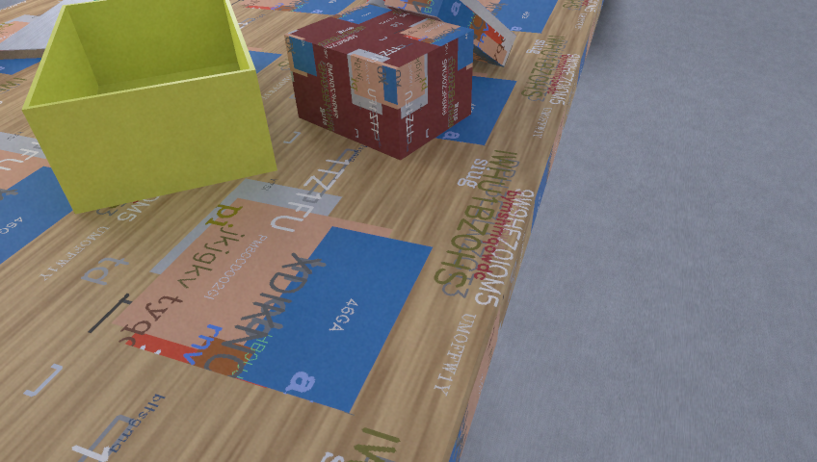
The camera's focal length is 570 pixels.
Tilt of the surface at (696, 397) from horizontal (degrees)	0
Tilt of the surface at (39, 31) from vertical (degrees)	90
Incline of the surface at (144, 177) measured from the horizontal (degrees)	90
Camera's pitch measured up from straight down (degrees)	51
